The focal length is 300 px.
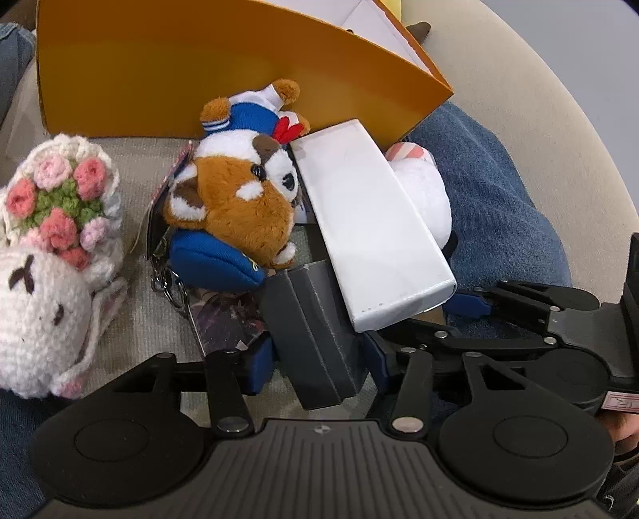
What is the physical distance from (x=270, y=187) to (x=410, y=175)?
128 mm

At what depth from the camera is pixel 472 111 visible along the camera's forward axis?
35.9cm

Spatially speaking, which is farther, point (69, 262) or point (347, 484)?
point (69, 262)

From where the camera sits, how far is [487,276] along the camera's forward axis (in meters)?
0.21

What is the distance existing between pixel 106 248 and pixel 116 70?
102 mm

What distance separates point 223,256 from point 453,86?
46.8 cm

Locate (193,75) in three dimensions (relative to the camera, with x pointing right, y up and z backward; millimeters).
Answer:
(-74, 111, -135)

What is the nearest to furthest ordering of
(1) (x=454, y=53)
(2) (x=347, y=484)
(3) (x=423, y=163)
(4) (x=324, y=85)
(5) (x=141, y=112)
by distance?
(2) (x=347, y=484) < (5) (x=141, y=112) < (4) (x=324, y=85) < (3) (x=423, y=163) < (1) (x=454, y=53)

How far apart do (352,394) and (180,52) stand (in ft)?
0.64

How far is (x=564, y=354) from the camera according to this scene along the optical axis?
0.10 metres

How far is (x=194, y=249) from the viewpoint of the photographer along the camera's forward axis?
0.10 m

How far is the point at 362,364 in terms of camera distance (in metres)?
0.14

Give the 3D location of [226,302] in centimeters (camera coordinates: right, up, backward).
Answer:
(-4.9, -1.9, -14.8)

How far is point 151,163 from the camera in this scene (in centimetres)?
16.7

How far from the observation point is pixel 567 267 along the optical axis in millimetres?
212

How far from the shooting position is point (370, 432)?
5.8cm

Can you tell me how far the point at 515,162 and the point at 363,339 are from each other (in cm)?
34.5

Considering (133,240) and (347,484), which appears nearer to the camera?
(347,484)

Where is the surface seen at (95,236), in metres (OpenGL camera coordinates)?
(-0.089, 0.012, -0.092)

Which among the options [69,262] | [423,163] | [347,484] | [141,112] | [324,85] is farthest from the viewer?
[423,163]

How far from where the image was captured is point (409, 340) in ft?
0.52

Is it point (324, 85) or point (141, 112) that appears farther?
point (324, 85)
